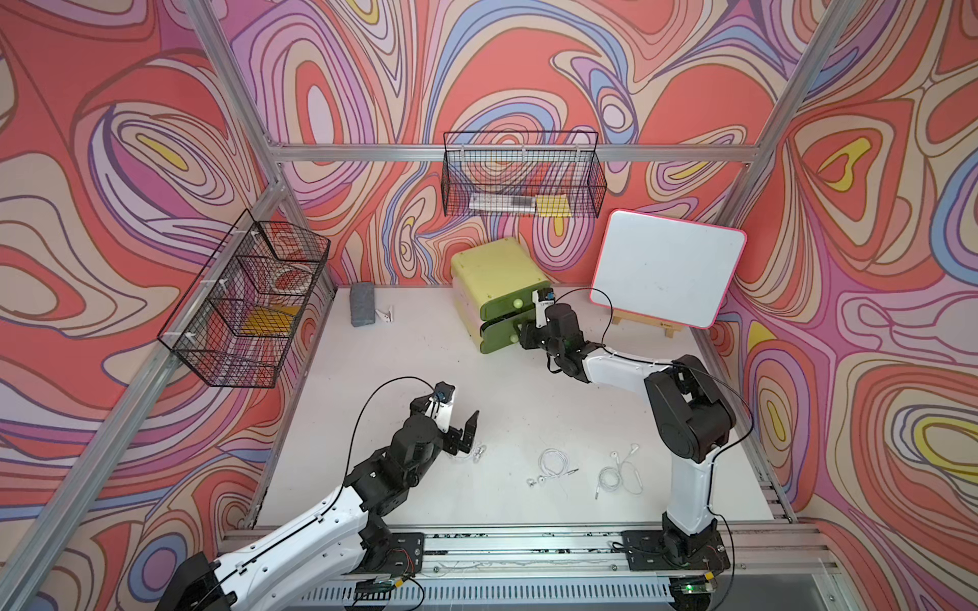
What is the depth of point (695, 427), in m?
0.525
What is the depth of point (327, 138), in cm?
89.9
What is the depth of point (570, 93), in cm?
83.6
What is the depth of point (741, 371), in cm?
100.9
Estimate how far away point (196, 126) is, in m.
0.702
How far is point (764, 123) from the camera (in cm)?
86.2
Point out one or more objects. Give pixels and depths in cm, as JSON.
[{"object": "small white clip", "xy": [388, 316], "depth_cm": 111.6}, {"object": "pink framed whiteboard", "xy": [678, 271], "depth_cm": 107.3}, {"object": "aluminium base rail", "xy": [525, 570], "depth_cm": 74.1}, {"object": "grey whiteboard eraser", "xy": [362, 306], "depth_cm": 113.7}]
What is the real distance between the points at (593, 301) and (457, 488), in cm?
63.6
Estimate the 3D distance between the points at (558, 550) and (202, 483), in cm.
71.7
